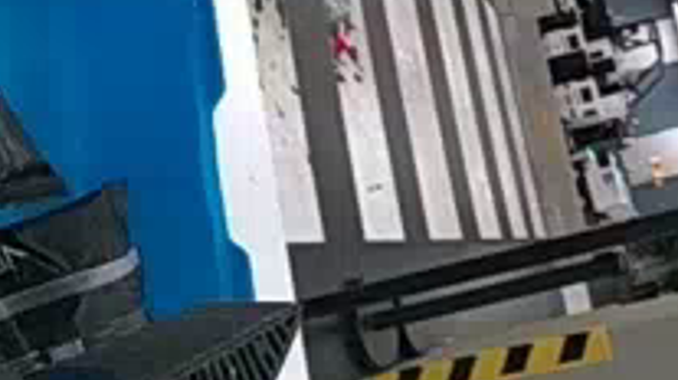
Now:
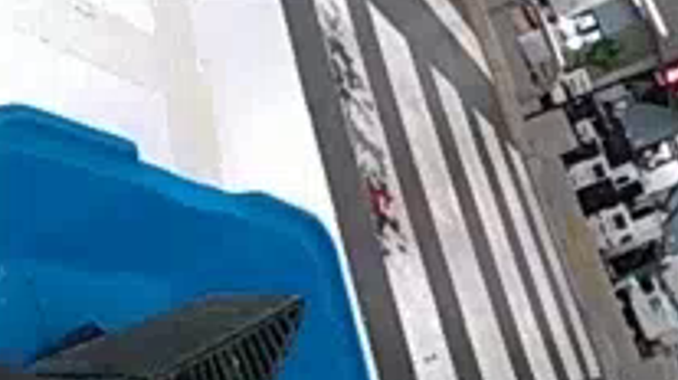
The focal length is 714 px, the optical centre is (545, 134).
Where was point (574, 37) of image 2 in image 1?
out of view
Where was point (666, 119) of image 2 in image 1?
[649, 0]
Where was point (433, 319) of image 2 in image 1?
[382, 151]
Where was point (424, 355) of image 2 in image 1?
[368, 184]
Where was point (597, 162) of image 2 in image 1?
[573, 32]
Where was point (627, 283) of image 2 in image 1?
[584, 155]
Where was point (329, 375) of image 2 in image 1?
[178, 56]
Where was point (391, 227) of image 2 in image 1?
[349, 55]
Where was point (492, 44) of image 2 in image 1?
out of view
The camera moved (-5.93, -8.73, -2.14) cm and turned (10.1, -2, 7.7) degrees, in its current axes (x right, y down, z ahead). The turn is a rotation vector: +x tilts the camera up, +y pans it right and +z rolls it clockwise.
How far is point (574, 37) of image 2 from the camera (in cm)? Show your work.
In image 1: out of view, so can't triangulate
Depth by eye ≈ 839.7 cm
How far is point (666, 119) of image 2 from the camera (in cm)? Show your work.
In image 1: (649, 0)
Lens distortion: small
Without the rotation = (649, 0) rotated by (-10.1, 2, -7.7) degrees = (662, 113)
Shift in y = 113 - 119 = -6 px, too small to triangulate
Depth by eye ≈ 898.4 cm
